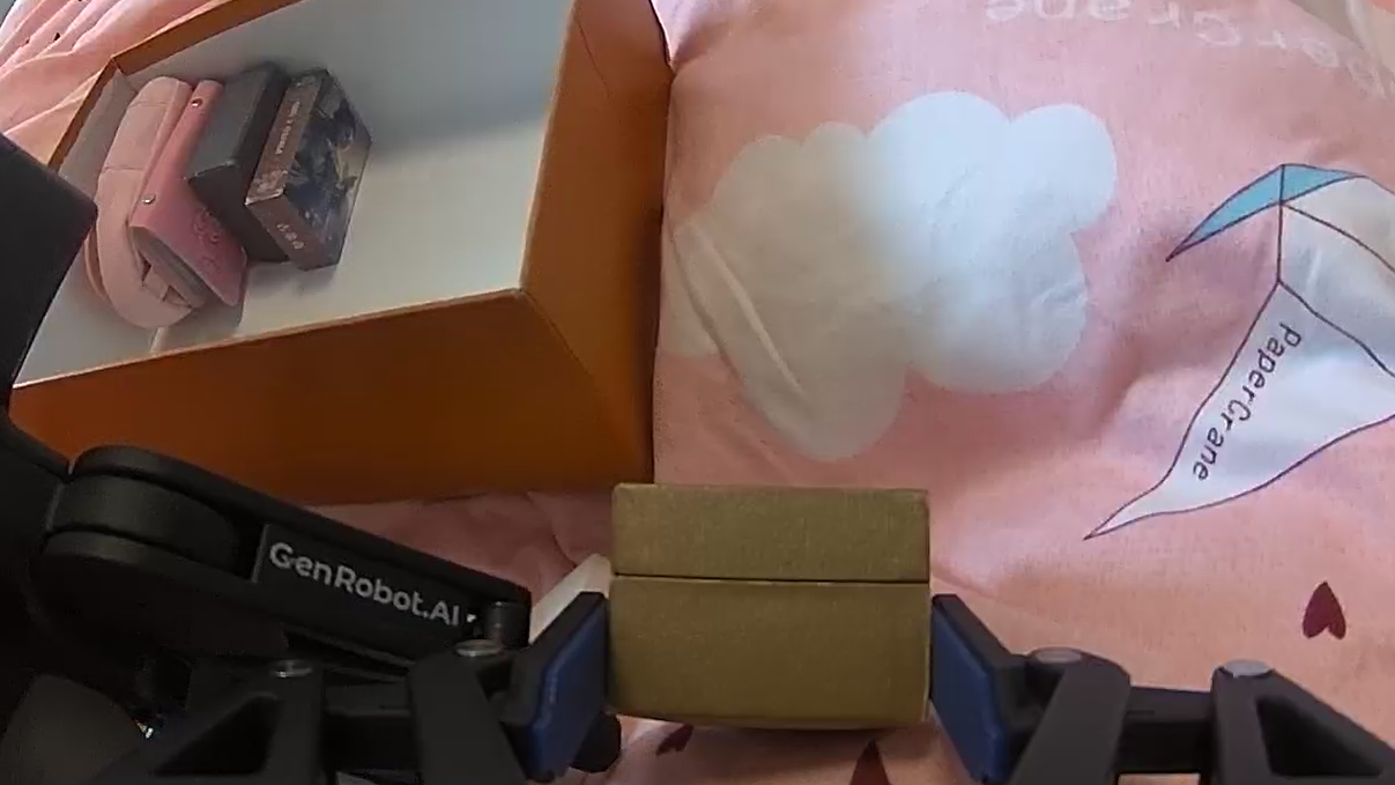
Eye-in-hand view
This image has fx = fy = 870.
> left or right: which way does the brown cardboard box at <756, 608> go to reach the orange box at <480, 337>?
Left
> For grasp planning: is the width of the brown cardboard box at <756, 608> less than 3 centimeters? Yes or no?
No
> With respect to the brown cardboard box at <756, 608>, does the orange box at <480, 337> appear down or up in the frame?
Up
> to bring the brown cardboard box at <756, 608> to the orange box at <480, 337>, closer to camera or farther from camera?
Farther
